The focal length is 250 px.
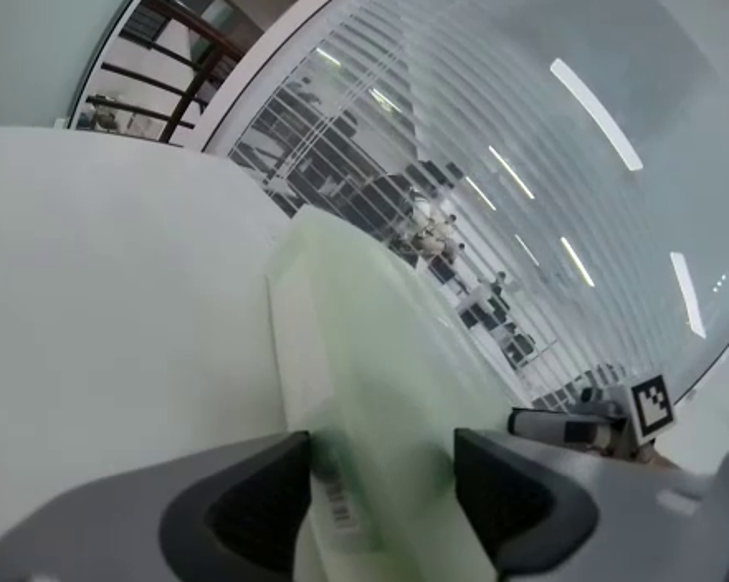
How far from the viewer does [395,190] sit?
0.39m

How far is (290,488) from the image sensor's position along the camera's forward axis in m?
0.06

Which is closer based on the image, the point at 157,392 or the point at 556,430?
the point at 157,392

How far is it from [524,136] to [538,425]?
1.324 feet

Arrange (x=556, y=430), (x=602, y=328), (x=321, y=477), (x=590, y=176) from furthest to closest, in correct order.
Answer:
(x=602, y=328) → (x=590, y=176) → (x=556, y=430) → (x=321, y=477)

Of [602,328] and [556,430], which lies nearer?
[556,430]

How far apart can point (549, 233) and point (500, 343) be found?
207 millimetres

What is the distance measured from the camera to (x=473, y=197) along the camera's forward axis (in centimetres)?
36.2

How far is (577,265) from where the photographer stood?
0.34 meters

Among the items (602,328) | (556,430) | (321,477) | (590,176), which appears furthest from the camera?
(602,328)

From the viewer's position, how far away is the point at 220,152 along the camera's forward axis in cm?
41.1

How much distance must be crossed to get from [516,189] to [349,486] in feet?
1.42

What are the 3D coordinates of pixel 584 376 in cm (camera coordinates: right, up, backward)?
(43.4, -16.2, -37.1)

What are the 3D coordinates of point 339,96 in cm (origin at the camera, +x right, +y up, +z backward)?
(-4.4, 32.1, -35.9)

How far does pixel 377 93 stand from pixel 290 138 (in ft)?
0.53

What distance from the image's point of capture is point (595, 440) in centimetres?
15.6

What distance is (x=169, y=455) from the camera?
7.2 cm

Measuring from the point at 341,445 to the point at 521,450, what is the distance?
0.06 metres

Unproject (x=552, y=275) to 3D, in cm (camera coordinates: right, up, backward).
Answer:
(31.7, 3.2, -35.7)

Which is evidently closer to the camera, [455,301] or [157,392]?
[157,392]

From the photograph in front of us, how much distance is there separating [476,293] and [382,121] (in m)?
0.32

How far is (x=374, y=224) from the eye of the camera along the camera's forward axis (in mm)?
407

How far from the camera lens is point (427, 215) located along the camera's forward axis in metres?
0.39
